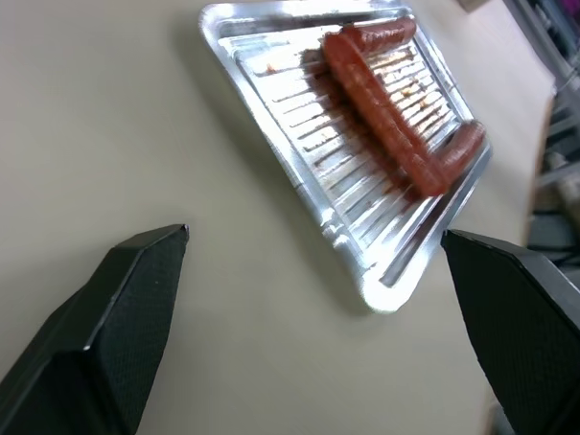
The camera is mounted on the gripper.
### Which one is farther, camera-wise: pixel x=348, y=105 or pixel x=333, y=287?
Looks like pixel x=348, y=105.

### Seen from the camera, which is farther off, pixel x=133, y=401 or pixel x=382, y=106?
Pixel x=382, y=106, it's more distant.

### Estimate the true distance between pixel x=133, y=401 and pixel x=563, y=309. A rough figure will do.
Approximately 8 cm.

